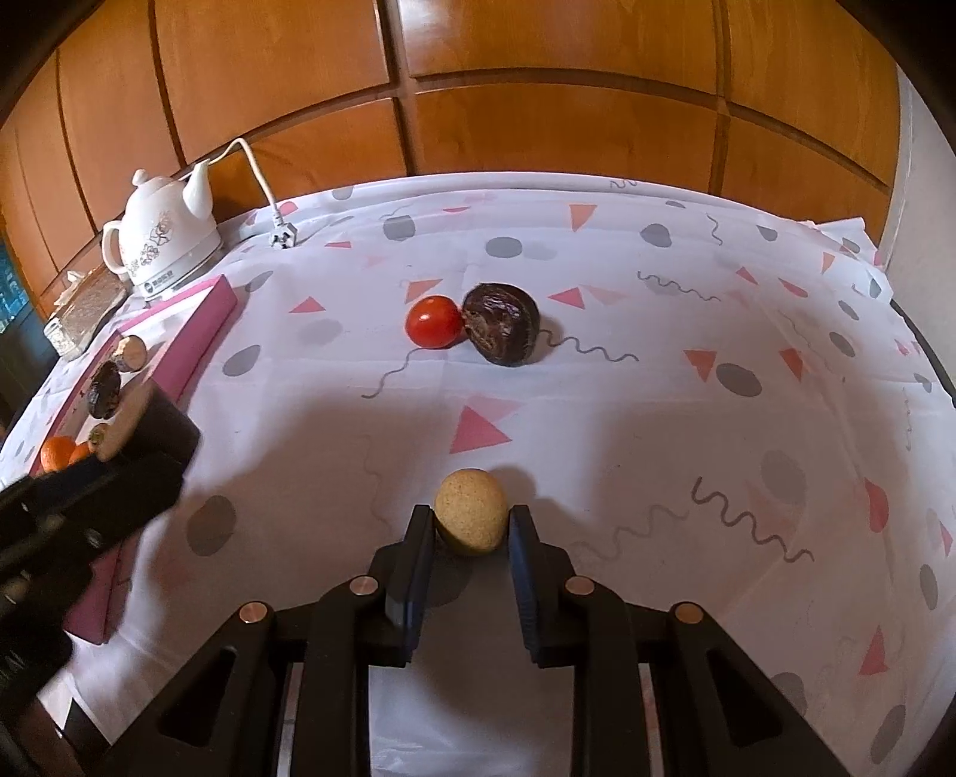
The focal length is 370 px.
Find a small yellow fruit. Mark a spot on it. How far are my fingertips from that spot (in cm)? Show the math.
Where the fingertips would meet: pixel (473, 518), depth ≈ 12.9 cm
Small yellow fruit: pixel (471, 510), depth ≈ 11.0 cm
Ahead = object depth - fingertip depth = 11.0 - 12.9 = -1.9 cm
Right of the fingertips ≈ -0.1 cm
Down from the fingertips ≈ -0.8 cm
Total distance = √(ahead² + right² + down²) = √((-1.9)² + (-0.1)² + (-0.8)²) = 2.1 cm
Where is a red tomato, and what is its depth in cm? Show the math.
Position in the image: (435, 321)
Opposite edges: (434, 295), (434, 349)
Size in pixels = 349 - 295 = 54 px
Physical size ≈ 2.9 cm
Depth = focal length × physical size / size in pixels = 370 × 2.9 / 54 = 19.9 cm
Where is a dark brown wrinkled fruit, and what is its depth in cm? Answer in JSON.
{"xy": [502, 323], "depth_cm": 16.7}
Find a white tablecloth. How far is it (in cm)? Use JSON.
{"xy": [598, 419], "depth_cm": 15.9}
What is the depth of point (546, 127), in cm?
31.6
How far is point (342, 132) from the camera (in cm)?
33.7
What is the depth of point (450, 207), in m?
0.340
